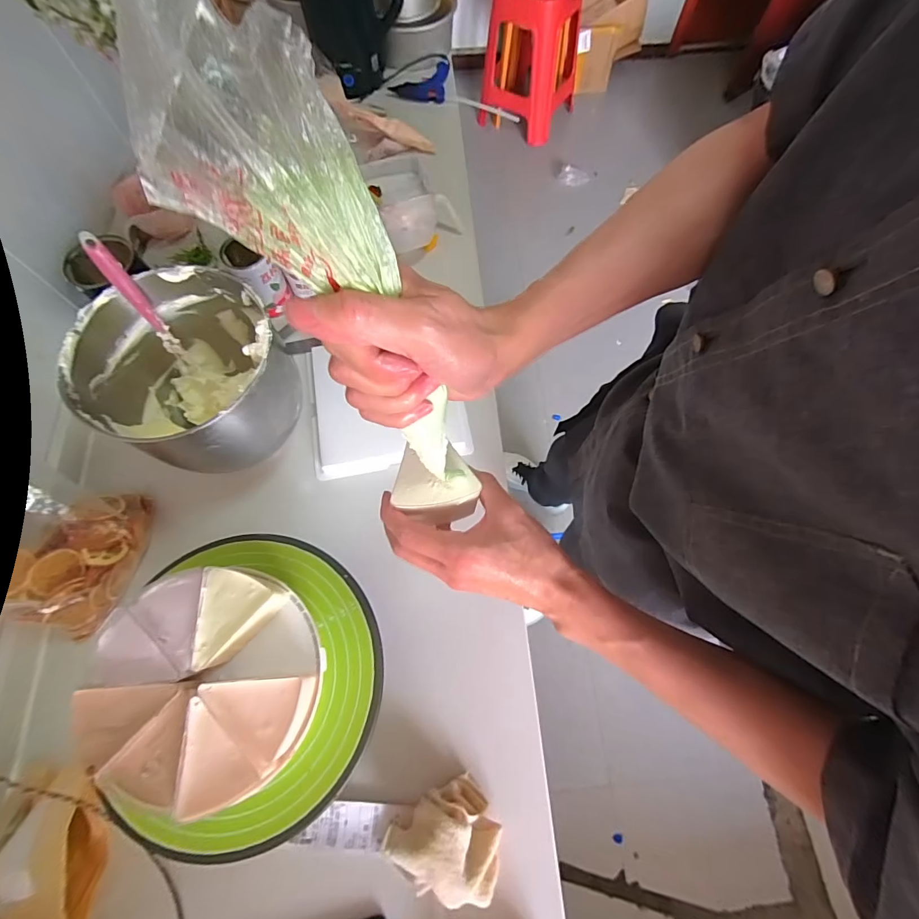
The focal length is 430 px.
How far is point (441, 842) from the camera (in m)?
0.429
